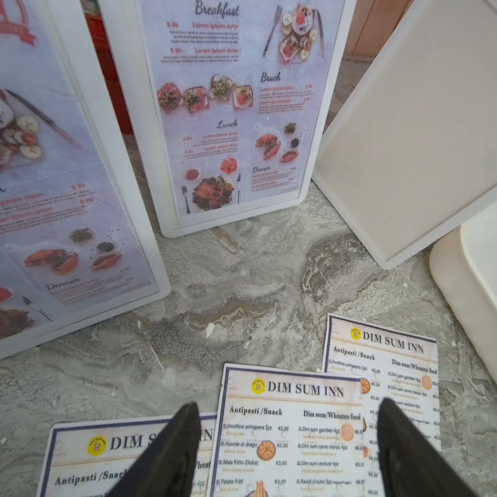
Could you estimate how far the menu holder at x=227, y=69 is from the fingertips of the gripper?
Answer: Roughly 20.0 cm
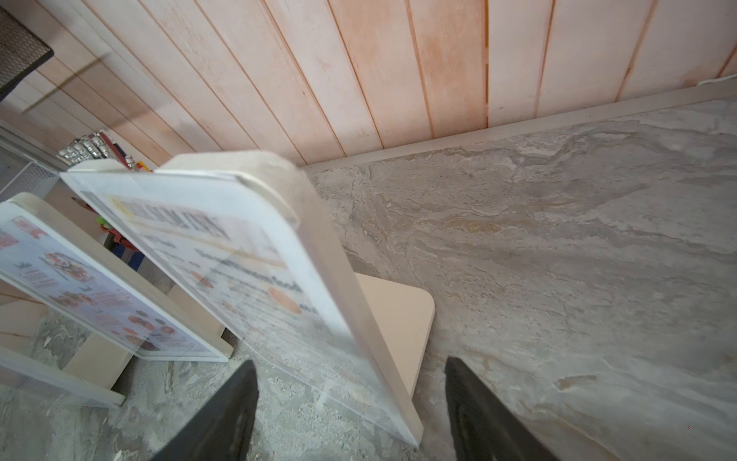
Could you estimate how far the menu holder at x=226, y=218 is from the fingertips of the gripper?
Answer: Roughly 6.8 cm
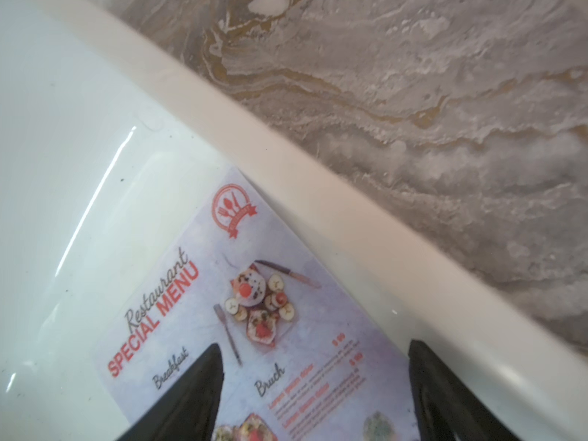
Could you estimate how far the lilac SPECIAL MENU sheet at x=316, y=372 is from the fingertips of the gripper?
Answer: Roughly 1.6 cm
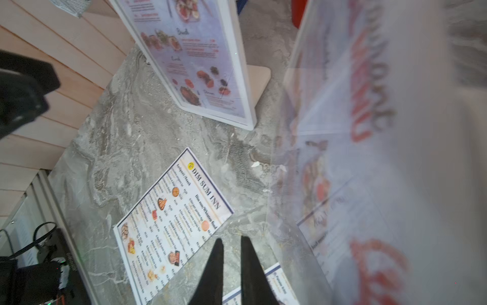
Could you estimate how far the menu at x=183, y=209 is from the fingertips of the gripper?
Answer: Roughly 21.3 cm
